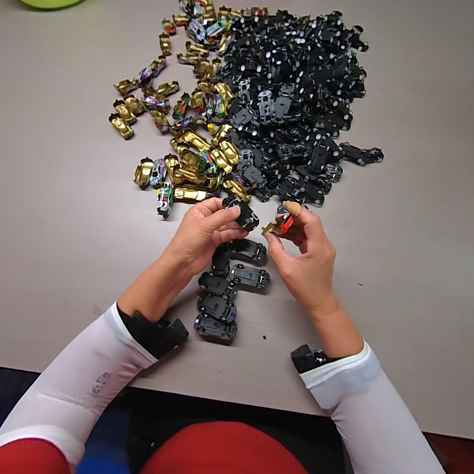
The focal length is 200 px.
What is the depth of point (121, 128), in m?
0.45
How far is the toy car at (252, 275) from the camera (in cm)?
33.6
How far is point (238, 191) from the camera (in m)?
0.39
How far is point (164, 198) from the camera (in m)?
0.37
